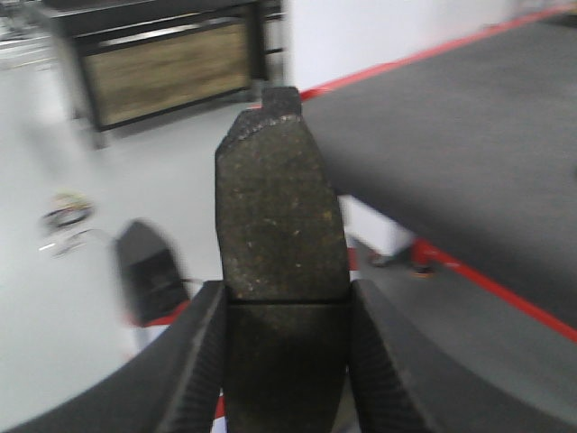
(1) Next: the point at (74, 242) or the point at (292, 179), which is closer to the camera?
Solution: point at (292, 179)
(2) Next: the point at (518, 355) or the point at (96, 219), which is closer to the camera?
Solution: point at (518, 355)
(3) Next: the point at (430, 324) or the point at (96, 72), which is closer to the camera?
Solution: point at (430, 324)
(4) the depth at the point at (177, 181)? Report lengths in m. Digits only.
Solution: 2.28
